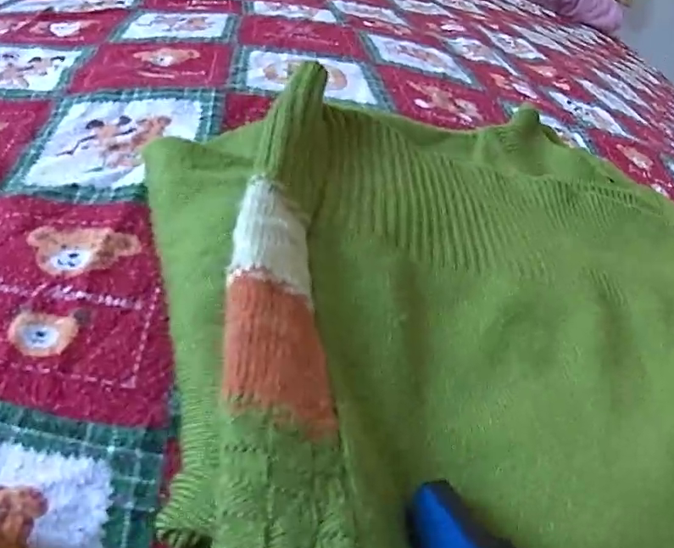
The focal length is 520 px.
what depth is pixel column 320, row 250 at
Report lengths in millimetres. No need to be exact. Reply in plain English.
It's roughly 150 millimetres from the lens.
Of the two, pixel column 280, row 75 and the green sweater at column 586, row 355, which one is farther back? Reply in plain English.
Pixel column 280, row 75.
Which is the far one, pixel column 225, row 319 or pixel column 528, row 259? Reply in plain English.
The more distant is pixel column 528, row 259.
Order pixel column 464, row 92 and pixel column 606, row 324 by distance to the camera: which is closest? Reply in plain English.
pixel column 606, row 324
Tell me the distance from the viewpoint to pixel column 275, row 153. Report lengths in millimetres. No need to be exact. Reply in plain English.
Depth: 161 millimetres.
Measure the straight-line distance from the green sweater at column 586, row 355 to pixel column 275, row 153. Report lengths in millimetres. No need to be exact. Reply in plain English.
Looks like 121 millimetres.
Length of the straight line joining pixel column 280, row 75 and pixel column 464, row 92? Report lengths in millimetres. No need to be exact. Reply in plain English.
roughly 133 millimetres
